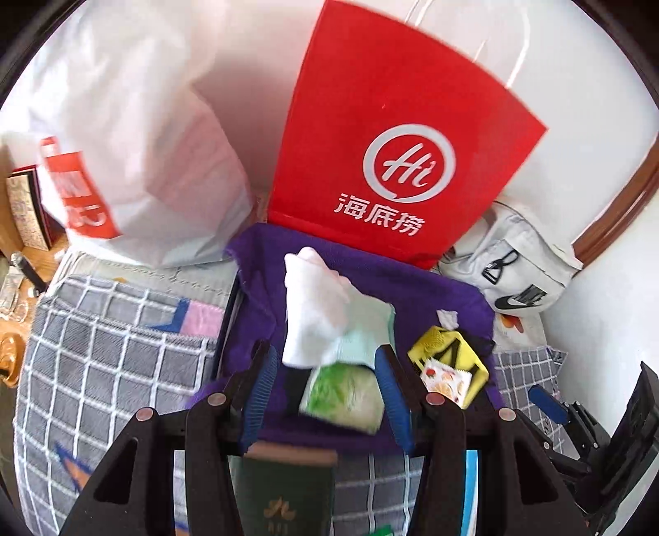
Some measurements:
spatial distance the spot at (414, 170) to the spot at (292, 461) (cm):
25.2
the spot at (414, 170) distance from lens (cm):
20.2
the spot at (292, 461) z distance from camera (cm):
14.0
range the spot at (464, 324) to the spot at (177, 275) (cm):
37.6
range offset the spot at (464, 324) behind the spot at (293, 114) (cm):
15.7
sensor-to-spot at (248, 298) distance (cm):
24.1
